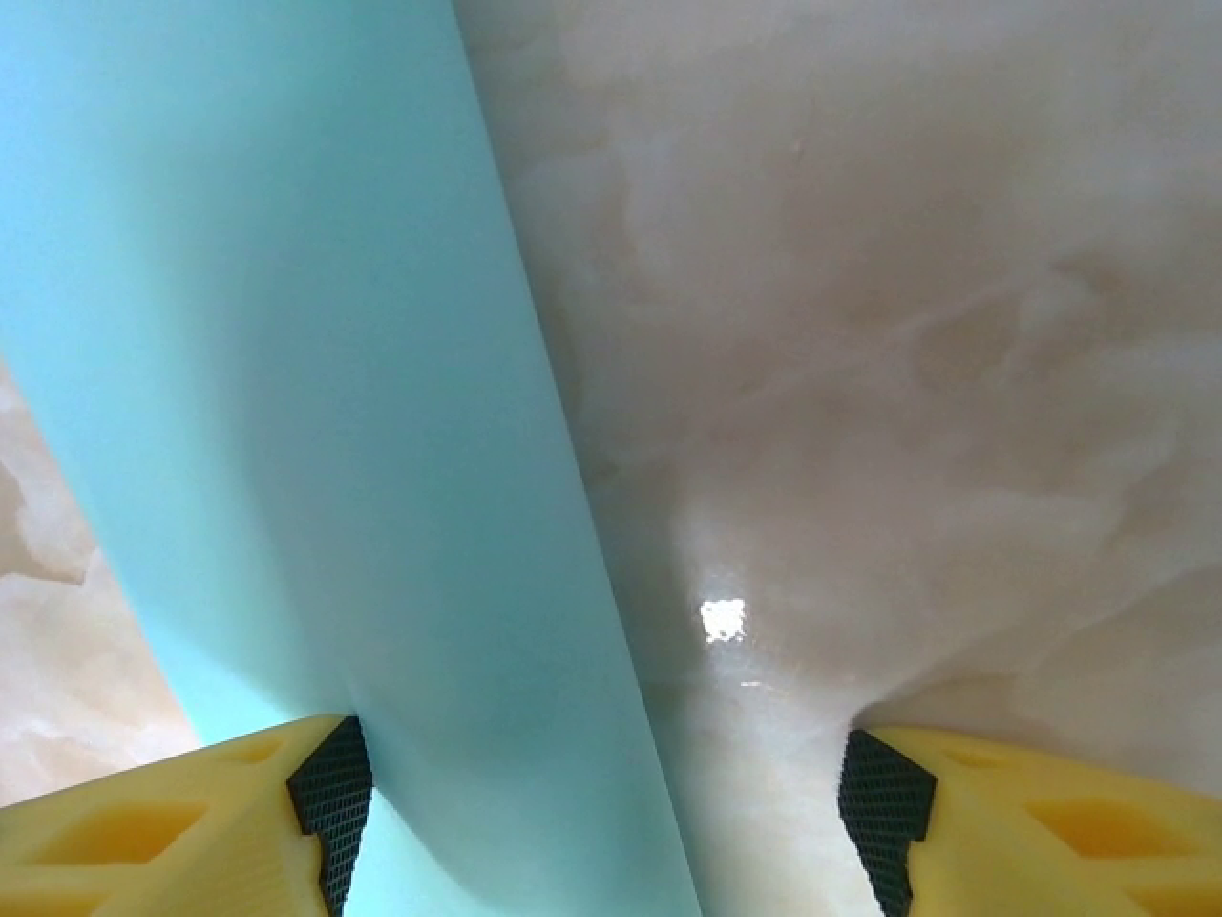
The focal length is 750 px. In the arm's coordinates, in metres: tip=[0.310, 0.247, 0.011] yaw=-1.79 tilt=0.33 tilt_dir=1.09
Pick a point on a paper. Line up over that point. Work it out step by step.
Paper: pixel (287, 381)
Going straight down, the gripper lands at: (619, 744)
Error right in the picture ≈ -0.039 m
Error up in the picture ≈ 0.046 m
Picture right, in the arm's axes = (cos(yaw), sin(yaw)) = (cos(-1.79), sin(-1.79)) = (-0.217, -0.976)
Picture up, in the arm's axes = (-sin(yaw), cos(yaw)) = (0.976, -0.217)
Move = error right * picture right + error up * picture up = -0.039 * (-0.217, -0.976) + 0.046 * (0.976, -0.217) = (0.053, 0.028) m
Target = tip + move = (0.310, 0.247) + (0.053, 0.028) = (0.363, 0.275) m
Length of the move = sqrt(0.053^2 + 0.028^2) = 0.060 m
Already lined up (within 0.02 m)? 0.060 >= 0.02, so no
